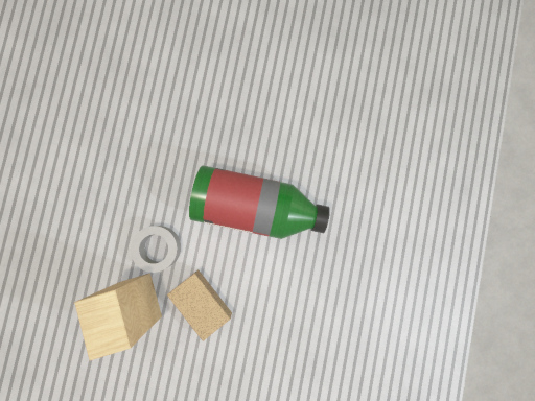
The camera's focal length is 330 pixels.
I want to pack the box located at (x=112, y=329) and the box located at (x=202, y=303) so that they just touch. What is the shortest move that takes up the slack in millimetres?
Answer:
19
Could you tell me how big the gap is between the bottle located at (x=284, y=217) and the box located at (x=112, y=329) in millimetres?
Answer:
80
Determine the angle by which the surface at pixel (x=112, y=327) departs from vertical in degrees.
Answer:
90
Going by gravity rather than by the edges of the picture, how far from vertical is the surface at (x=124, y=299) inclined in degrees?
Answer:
0
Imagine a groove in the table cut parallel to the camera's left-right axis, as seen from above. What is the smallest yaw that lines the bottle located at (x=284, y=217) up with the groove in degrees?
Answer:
12
